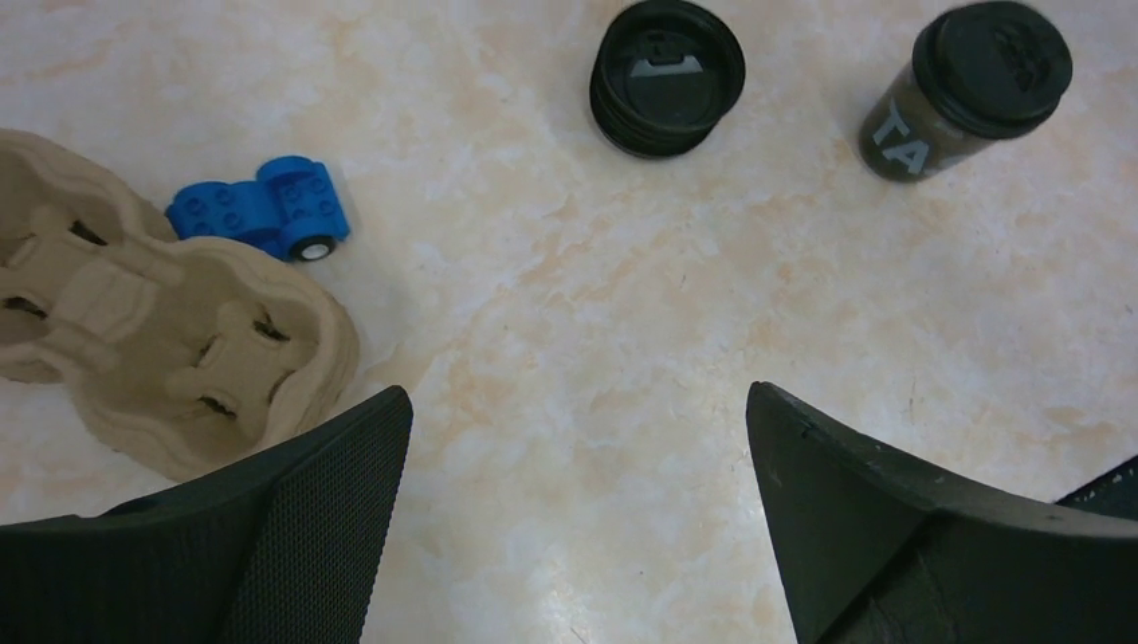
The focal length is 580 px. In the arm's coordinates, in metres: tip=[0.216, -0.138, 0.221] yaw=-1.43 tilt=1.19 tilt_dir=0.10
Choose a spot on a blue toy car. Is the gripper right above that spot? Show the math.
Blue toy car: at (278, 211)
Spot straight below the gripper: (540, 463)
Gap right in the image ≈ -0.160 m
Gap up in the image ≈ 0.140 m
Image right, in the arm's axes = (cos(yaw), sin(yaw)) = (cos(-1.43), sin(-1.43)) = (0.140, -0.990)
Image up, in the arm's axes = (-sin(yaw), cos(yaw)) = (0.990, 0.140)
Move = gap right · image right + gap up · image up = -0.160 · (0.140, -0.990) + 0.140 · (0.990, 0.140) = (0.116, 0.178) m
Target = tip + move = (0.216, -0.138) + (0.116, 0.178) = (0.332, 0.040) m
Length of the move = √(0.116² + 0.178²) = 0.212 m
Lined up (within 0.02 m)? 0.212 ≥ 0.02, so no
